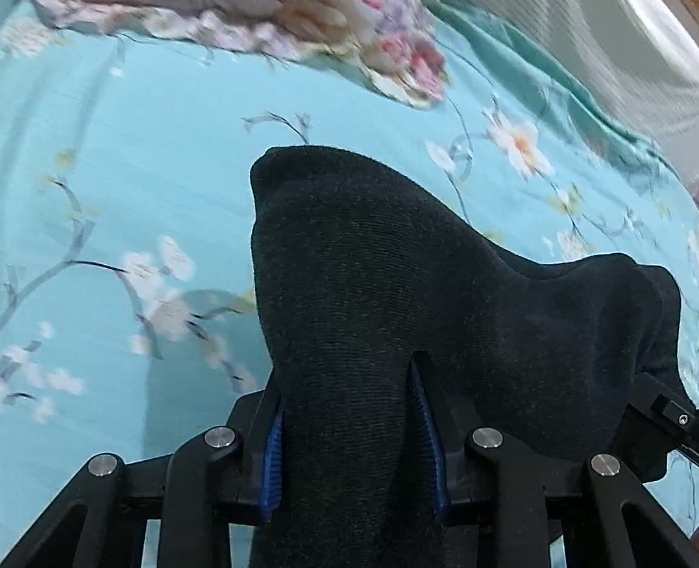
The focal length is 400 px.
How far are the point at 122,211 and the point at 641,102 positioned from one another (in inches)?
32.95

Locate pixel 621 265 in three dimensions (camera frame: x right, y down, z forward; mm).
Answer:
(151, -8, 186)

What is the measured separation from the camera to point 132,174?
21.3 centimetres

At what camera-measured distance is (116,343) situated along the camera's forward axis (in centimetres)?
16.9

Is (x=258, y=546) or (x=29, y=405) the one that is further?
(x=29, y=405)

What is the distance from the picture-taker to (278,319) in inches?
4.50

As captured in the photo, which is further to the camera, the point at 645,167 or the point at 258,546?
the point at 645,167

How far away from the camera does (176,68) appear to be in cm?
26.9

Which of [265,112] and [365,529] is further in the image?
[265,112]

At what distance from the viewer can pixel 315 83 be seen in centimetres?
32.8

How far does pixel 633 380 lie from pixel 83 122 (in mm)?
354

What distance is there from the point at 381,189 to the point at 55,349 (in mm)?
165

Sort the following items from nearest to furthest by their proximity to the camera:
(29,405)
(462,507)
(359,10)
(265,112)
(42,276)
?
(462,507) → (29,405) → (42,276) → (265,112) → (359,10)

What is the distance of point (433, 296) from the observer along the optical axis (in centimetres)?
12.9

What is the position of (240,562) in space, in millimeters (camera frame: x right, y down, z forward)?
(-48, 125, 143)

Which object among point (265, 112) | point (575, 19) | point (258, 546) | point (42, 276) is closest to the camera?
point (258, 546)

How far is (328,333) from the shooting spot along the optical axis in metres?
0.11

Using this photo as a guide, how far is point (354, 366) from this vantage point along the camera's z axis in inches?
4.31

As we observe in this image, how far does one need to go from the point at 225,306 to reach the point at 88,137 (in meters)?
0.15

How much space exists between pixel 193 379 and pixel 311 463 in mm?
102

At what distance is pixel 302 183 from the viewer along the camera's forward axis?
0.413ft

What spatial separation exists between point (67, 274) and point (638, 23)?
2.646 ft

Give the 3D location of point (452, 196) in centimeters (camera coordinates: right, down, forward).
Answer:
(8.9, -7.6, 33.6)
